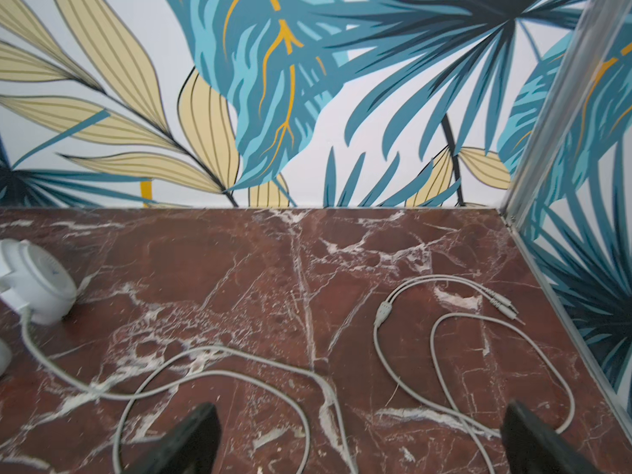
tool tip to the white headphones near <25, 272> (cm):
40.5
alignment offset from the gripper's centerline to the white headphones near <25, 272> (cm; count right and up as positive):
(-34.5, -6.8)
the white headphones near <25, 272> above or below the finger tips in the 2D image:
above
